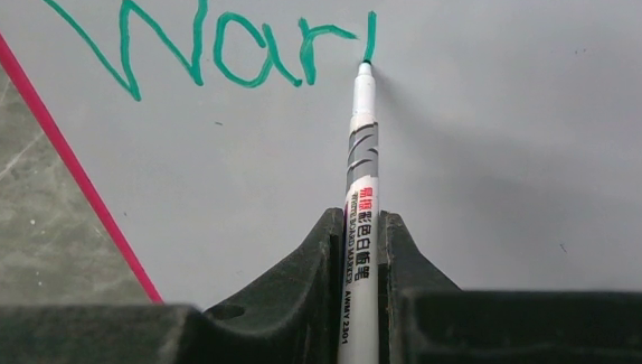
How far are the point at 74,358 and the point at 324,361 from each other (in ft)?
0.218

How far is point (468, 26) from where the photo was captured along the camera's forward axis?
0.574 ft

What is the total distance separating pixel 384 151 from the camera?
0.220 metres

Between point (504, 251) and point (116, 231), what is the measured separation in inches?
8.20

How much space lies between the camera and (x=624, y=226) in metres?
0.251

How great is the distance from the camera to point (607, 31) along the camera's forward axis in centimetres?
17.3

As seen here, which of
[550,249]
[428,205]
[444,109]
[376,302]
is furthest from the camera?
[550,249]

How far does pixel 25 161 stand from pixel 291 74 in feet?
0.940

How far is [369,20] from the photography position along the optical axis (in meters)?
0.176

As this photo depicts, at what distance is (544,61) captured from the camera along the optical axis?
183mm

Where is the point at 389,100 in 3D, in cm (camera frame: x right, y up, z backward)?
(2.9, 3.4, -20.1)

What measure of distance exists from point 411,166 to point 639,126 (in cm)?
10.7

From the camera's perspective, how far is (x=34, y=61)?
0.195 m

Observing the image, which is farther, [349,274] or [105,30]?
[105,30]

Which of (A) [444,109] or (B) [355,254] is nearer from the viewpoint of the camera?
(B) [355,254]

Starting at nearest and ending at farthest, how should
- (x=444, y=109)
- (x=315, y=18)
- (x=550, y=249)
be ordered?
(x=315, y=18) < (x=444, y=109) < (x=550, y=249)

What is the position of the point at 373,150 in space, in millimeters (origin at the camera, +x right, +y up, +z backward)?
(17, 10, -153)

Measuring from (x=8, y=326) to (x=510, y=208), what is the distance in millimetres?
239

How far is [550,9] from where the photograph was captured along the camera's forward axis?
0.551ft

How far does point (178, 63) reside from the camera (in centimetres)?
19.3

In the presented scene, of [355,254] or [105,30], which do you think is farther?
[105,30]

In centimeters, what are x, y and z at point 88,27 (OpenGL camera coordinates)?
(-8.3, 5.6, -18.4)

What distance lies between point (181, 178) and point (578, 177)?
0.192 meters
